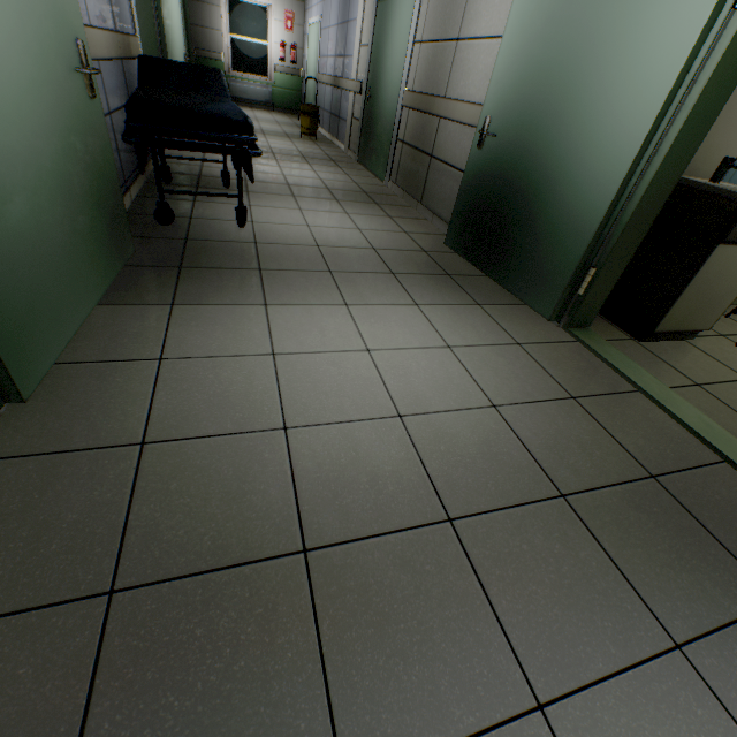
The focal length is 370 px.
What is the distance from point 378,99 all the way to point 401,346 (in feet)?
17.1

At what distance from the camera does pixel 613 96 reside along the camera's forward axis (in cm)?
203

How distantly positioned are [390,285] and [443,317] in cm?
51

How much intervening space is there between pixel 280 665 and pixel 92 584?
534 mm

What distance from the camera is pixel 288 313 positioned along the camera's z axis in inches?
85.5

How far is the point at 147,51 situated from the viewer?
196 inches

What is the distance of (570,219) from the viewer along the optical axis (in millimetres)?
2340

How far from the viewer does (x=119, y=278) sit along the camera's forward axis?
2.19 m

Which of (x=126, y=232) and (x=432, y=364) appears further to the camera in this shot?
(x=126, y=232)

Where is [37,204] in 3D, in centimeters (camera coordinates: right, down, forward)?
(-126, -62, 140)

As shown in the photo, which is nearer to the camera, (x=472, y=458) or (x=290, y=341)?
(x=472, y=458)

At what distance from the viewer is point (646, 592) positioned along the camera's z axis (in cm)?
118

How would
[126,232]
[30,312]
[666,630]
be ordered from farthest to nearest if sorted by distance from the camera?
1. [126,232]
2. [30,312]
3. [666,630]

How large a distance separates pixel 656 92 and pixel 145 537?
2.91 m

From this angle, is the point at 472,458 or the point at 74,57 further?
the point at 74,57

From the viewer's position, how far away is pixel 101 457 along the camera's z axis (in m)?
1.25

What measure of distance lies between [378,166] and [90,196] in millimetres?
4735

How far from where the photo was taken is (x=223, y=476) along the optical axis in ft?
4.16

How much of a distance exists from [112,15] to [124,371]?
3.41 metres

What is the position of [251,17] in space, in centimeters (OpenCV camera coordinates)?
(-319, -958, 1006)

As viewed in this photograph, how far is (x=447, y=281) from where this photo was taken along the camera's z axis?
116 inches

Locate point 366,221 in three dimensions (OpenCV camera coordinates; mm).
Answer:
(-18, -1540, 3865)

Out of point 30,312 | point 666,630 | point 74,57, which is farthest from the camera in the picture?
point 74,57
